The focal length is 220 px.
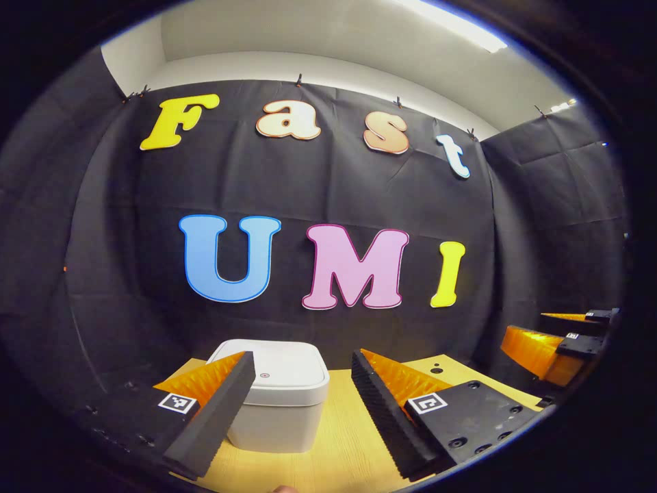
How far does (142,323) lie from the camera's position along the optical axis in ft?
1.821

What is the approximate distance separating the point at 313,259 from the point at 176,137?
0.716m

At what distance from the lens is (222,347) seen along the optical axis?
0.364 m

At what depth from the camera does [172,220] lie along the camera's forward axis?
57.9cm

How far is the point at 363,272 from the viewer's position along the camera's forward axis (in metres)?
0.718

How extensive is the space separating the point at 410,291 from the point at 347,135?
69.2cm

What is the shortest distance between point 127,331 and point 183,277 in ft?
1.330

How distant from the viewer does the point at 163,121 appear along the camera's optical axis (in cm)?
54.1

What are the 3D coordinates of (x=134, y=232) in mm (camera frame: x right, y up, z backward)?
(-690, 68, -554)

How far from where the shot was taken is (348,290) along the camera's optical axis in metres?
0.712

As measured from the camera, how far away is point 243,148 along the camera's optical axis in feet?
2.077

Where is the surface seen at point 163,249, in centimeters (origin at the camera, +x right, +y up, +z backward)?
(-54.7, -0.6, -57.8)

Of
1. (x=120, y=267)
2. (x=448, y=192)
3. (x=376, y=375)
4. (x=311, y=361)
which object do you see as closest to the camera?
(x=376, y=375)

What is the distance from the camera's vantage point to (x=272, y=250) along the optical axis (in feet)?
2.169

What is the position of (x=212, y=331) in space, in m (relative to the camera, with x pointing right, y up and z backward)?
(-0.396, -0.336, -0.627)

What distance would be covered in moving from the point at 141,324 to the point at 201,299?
1.073 ft

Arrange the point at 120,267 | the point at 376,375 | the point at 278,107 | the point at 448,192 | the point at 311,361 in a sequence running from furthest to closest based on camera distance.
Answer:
the point at 448,192, the point at 278,107, the point at 120,267, the point at 311,361, the point at 376,375

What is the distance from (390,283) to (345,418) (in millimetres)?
529

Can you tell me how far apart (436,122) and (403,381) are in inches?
46.08

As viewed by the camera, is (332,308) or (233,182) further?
(332,308)

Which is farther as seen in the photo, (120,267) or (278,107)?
(278,107)

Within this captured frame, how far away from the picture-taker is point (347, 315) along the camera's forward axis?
0.720m
